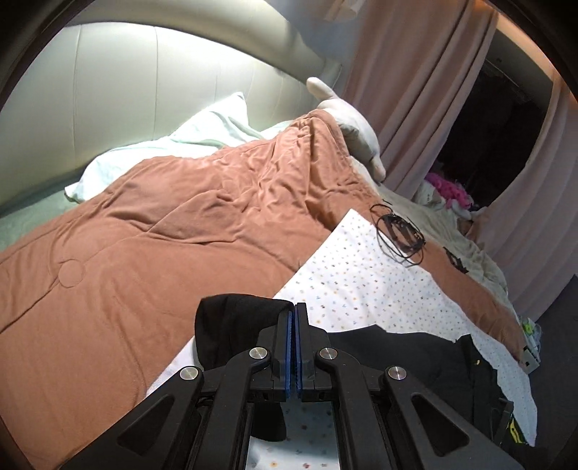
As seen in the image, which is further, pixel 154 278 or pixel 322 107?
pixel 322 107

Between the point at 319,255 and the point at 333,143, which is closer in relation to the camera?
the point at 319,255

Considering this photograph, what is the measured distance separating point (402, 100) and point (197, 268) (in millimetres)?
1390

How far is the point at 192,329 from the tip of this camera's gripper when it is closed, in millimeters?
187

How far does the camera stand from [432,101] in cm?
88.6

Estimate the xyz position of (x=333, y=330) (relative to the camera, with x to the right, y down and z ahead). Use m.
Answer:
(0.075, 0.135, 0.349)

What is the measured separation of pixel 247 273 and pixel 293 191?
30.4 cm

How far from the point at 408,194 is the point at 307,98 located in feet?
2.802

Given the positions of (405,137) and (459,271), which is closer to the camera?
(459,271)

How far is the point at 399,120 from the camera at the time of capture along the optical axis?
106.2 centimetres

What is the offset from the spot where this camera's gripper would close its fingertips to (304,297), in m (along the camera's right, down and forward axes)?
(0.026, 0.047, 0.247)

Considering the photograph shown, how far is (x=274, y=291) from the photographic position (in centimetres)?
36.2

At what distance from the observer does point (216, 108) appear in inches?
21.48

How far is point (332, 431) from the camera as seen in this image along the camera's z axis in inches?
7.95

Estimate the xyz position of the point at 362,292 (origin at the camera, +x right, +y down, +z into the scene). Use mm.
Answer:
(157, 92, 453)

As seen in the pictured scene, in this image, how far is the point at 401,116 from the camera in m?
1.037

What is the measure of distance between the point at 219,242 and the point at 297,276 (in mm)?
157

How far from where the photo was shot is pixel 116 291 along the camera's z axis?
229mm

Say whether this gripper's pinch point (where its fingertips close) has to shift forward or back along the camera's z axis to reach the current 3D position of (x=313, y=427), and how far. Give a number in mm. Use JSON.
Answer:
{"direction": "forward", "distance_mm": 68}

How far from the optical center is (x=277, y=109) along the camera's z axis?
866mm

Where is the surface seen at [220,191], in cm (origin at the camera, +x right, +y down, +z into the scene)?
(-13.7, -11.7, 41.9)

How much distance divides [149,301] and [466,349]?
686 millimetres

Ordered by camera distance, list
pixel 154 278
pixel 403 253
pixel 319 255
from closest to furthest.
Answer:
pixel 154 278, pixel 319 255, pixel 403 253

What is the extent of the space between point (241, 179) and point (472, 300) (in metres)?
0.831

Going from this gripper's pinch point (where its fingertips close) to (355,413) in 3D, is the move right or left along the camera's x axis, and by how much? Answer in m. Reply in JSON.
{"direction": "right", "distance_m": 0.019}

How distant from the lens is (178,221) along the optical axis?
348 millimetres

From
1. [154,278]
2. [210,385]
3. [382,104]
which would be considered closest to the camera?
[210,385]
